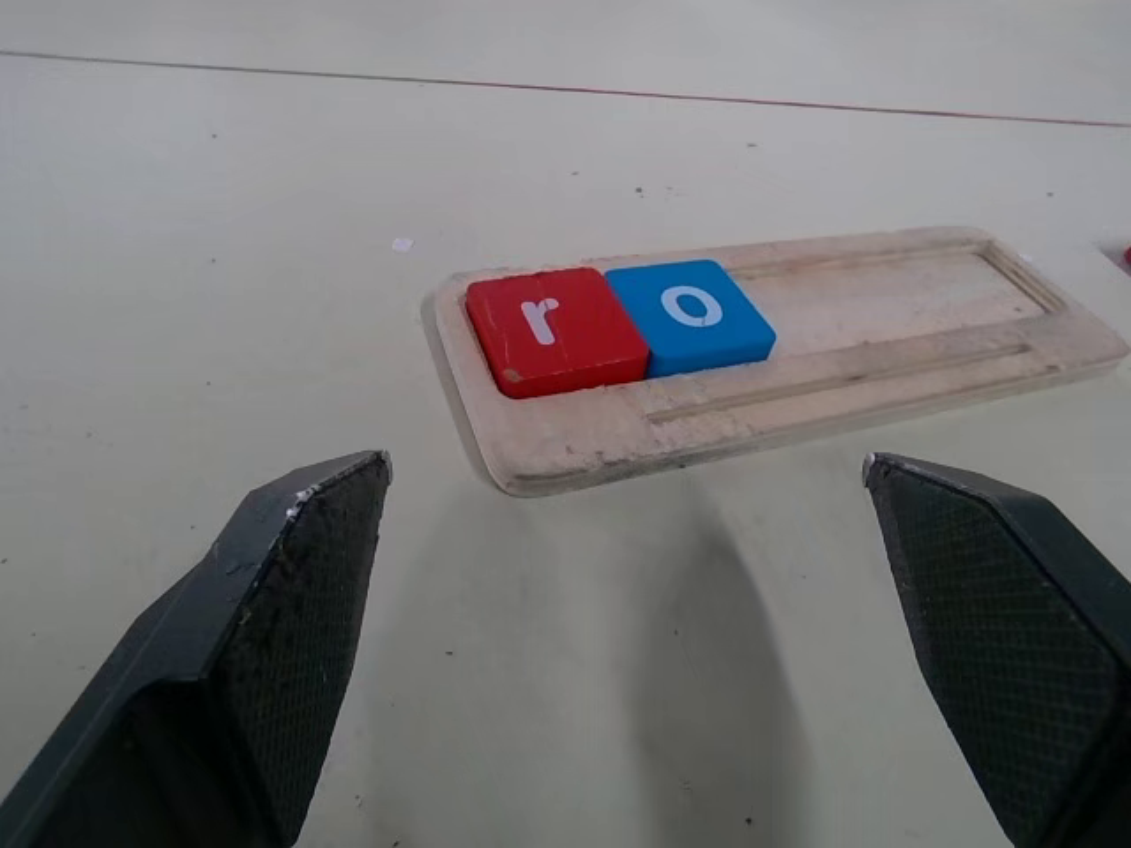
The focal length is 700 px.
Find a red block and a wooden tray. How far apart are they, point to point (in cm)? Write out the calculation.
Red block: pixel (555, 331), depth ≈ 14.2 cm
Wooden tray: pixel (912, 322), depth ≈ 17.4 cm
Difference in the image plane ≈ 9.0 cm
Depth difference = 17.4 − 14.2 = 3.2 cm
Total distance = √(difference in the image plane² + depth difference²) = √(9.0² + 3.2²) = 9.6 cm
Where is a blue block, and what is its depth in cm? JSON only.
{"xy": [697, 322], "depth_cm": 15.1}
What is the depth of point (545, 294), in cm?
14.9
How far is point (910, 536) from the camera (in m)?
0.09
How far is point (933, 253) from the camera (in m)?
0.20
